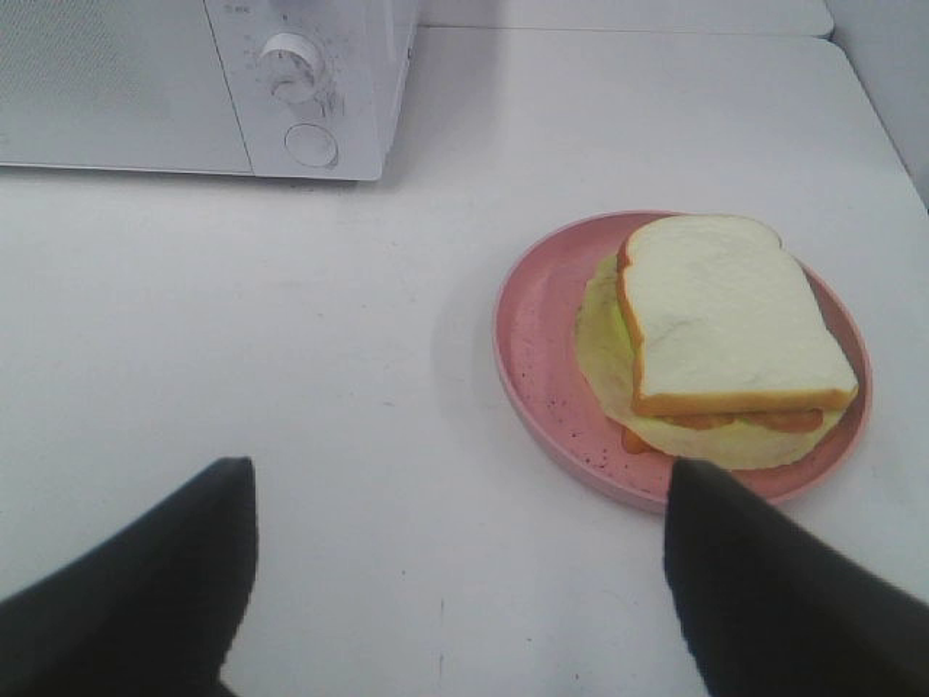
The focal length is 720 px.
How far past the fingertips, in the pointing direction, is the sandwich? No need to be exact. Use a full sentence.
Along where the gripper points, the separation between its tips and the sandwich is 24 centimeters.
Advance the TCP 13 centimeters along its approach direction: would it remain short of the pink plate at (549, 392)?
Yes.
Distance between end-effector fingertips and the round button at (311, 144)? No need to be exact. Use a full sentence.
Measured at the fingertips, my distance to the round button at (311, 144) is 42 centimeters.
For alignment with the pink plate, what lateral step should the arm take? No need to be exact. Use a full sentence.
In the left-right direction, the pink plate is displaced from the claw by 6 centimeters right.
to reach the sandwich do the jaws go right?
Yes.
